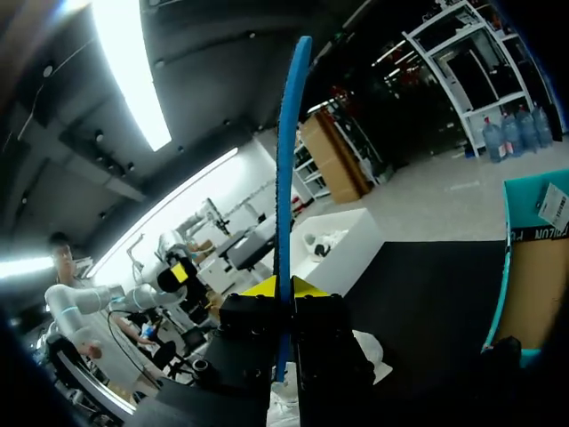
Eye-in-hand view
depth of the spot at [171, 67]
Measure in m. Answer in JSON.
=> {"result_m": 1.70}
The spot at [425, 149] is less than 6 m from camera, true? Answer in JSON.
=> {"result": true}
Give me the range from the camera to the spot at [387, 173]. Measure in m. Answer in JSON.
=> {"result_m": 3.05}
Need depth of the spot at [156, 285] from the camera. Measure in m. Answer in JSON.
=> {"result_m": 0.47}
Find the distance between the spot at [138, 214] and the camera. Measure in m. Answer in JSON.
=> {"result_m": 3.82}
Where along the depth axis is the spot at [176, 343], counting from the camera? Measure in m. Answer in JSON.
=> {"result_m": 1.63}
